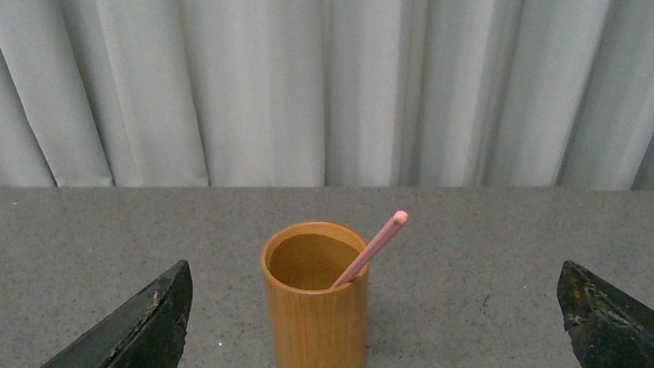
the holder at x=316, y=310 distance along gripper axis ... 0.149m
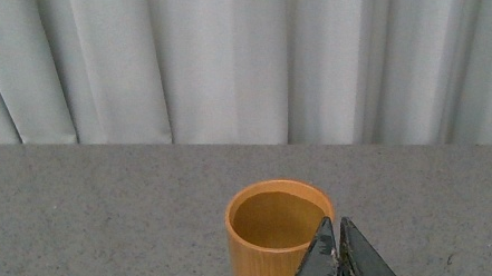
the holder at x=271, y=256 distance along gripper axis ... 0.146m
